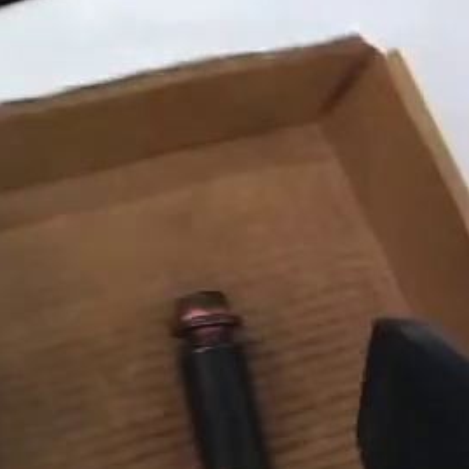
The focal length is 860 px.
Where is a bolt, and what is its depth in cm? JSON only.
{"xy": [211, 356], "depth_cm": 23.1}
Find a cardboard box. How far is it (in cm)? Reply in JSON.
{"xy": [288, 182], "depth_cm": 27.0}
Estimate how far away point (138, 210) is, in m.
0.26
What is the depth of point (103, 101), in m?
0.23
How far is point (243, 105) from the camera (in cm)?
25.6
